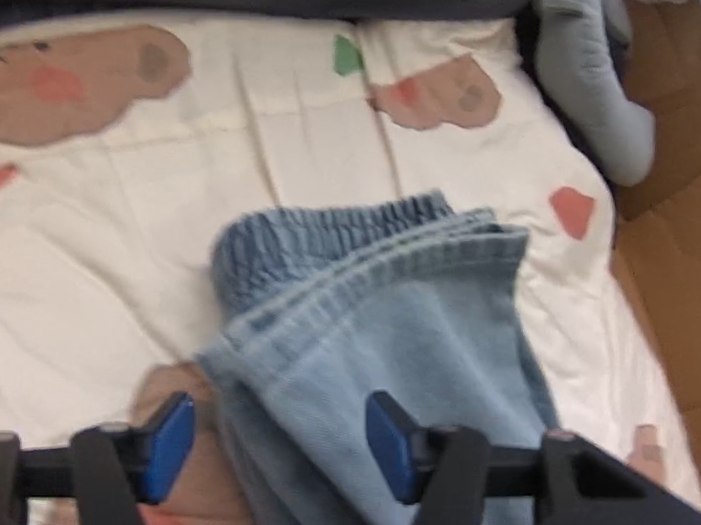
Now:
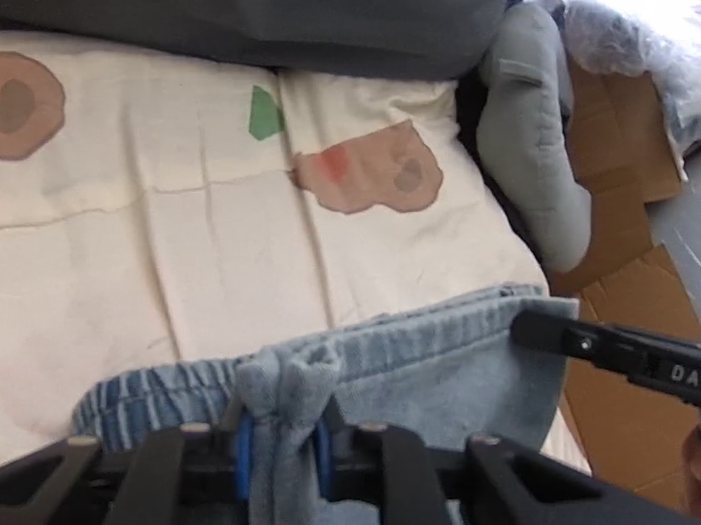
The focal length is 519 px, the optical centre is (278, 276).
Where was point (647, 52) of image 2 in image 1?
out of view
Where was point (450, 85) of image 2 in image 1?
[506, 22]
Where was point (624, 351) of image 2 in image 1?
moved
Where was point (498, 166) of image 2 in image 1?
[555, 88]
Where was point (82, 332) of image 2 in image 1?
[215, 207]
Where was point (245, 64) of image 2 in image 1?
[328, 18]
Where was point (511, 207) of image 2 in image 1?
[570, 124]
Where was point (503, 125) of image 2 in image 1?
[554, 52]
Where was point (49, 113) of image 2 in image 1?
[179, 65]
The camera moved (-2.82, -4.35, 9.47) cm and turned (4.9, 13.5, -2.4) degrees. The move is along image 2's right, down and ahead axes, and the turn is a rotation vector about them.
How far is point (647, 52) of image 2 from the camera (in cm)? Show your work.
Same point in image 1: out of view, so can't triangulate
Depth ≈ 47.2 cm
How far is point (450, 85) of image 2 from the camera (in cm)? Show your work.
Same point in image 1: (506, 22)
Lens distortion: too large to triangulate
Depth ≈ 47.2 cm
